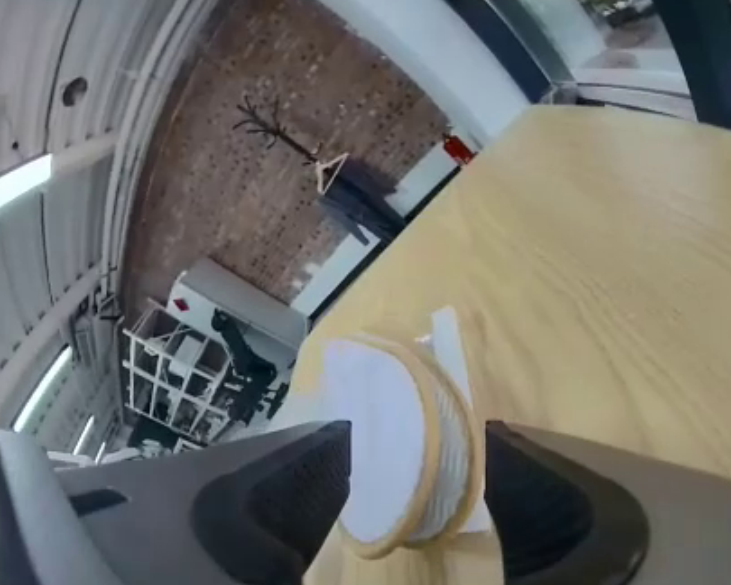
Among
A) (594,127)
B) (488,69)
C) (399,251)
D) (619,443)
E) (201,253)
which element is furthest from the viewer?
(201,253)

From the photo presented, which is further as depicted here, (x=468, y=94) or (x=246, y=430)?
(x=246, y=430)

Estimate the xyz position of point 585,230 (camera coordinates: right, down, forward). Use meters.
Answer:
(0.145, -0.042, 0.143)

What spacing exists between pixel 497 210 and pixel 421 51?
1.126 metres

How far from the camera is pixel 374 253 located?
280.3 cm

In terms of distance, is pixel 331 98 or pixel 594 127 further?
pixel 331 98

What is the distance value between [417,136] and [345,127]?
2.016 ft

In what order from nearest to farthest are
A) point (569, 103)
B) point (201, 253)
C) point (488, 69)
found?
point (569, 103), point (488, 69), point (201, 253)

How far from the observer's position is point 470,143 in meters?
1.894

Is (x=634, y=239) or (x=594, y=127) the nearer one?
(x=634, y=239)

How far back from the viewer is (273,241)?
9.308 feet

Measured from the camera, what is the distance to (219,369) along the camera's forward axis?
3970 millimetres

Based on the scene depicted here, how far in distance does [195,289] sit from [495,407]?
9.927 feet

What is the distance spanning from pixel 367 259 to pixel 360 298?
246.5 cm

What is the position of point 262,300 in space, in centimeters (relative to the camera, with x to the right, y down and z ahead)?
(-119.4, 9.4, 313.0)

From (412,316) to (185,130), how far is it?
300.2 centimetres

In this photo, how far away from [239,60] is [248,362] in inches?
102.63

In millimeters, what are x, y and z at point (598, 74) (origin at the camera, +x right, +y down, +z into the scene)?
(880, -881, 655)

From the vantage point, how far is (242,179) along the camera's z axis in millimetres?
2441

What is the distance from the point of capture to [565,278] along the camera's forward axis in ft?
0.466

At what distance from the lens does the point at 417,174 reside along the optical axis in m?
2.278

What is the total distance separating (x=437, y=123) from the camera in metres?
2.003

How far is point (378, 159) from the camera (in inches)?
88.60
